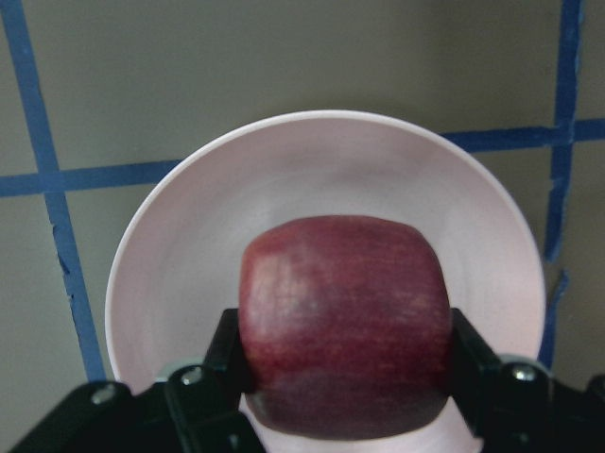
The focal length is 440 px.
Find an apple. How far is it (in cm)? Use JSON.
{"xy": [345, 320], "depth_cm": 12.4}
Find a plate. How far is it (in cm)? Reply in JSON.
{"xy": [280, 169], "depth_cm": 19.4}
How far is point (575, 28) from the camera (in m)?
0.19
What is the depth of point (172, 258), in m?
0.20
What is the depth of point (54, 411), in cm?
9.6
